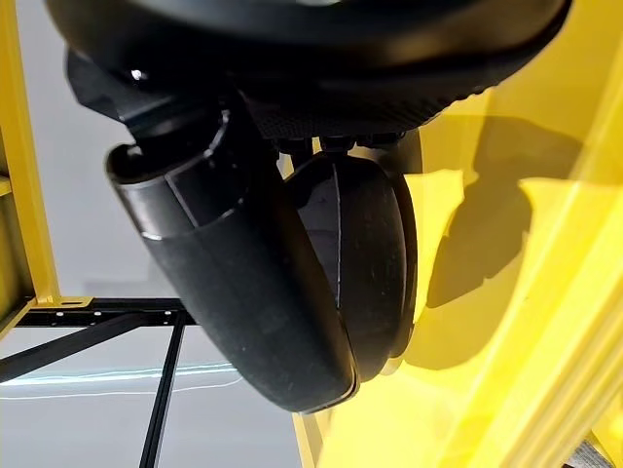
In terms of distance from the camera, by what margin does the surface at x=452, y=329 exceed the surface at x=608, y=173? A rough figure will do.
Approximately 0.05 m.

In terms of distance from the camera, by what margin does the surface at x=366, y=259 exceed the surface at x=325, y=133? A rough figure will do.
Approximately 0.05 m.

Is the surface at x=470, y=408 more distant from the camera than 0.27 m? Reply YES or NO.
NO.

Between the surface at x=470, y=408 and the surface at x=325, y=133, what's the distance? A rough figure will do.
I get 0.11 m.

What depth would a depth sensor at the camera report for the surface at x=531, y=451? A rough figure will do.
Roughly 0.09 m from the viewpoint.

